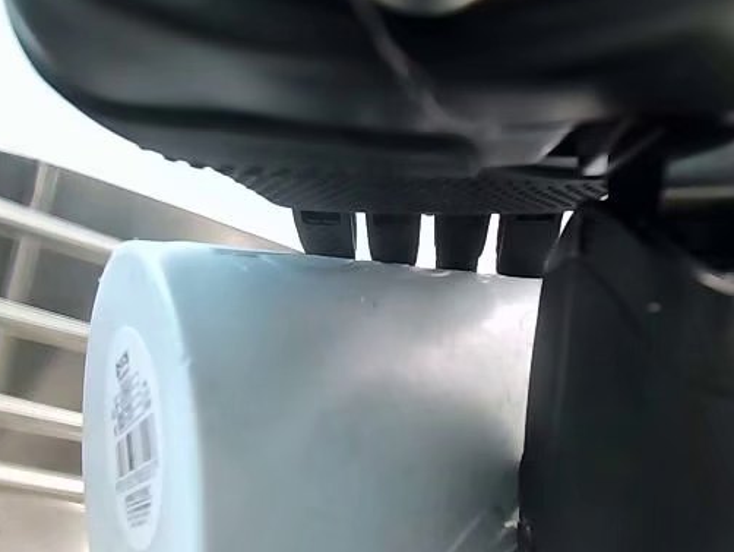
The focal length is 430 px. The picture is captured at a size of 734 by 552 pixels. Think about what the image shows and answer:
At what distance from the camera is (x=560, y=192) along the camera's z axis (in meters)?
0.071

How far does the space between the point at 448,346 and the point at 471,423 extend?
0.015 metres

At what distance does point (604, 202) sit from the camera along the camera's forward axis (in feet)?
0.188

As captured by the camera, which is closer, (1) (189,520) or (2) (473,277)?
(1) (189,520)

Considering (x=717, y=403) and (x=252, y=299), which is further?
(x=252, y=299)

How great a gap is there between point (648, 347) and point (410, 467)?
41 mm

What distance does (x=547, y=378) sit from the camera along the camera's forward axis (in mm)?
65

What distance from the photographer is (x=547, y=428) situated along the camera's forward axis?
6.5 cm

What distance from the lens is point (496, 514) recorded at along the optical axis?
77 millimetres

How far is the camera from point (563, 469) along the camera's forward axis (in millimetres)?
61

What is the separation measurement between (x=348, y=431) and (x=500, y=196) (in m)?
0.047

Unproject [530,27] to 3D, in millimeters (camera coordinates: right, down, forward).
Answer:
(15, -23, 41)

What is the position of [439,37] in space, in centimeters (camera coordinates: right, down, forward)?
(0.7, -2.3, 4.4)

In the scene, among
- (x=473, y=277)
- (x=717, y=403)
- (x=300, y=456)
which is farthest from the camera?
(x=473, y=277)

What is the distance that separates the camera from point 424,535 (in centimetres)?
7.0

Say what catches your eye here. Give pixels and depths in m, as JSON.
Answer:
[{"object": "cup", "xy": [306, 426], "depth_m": 0.063}]

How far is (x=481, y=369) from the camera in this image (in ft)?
0.262
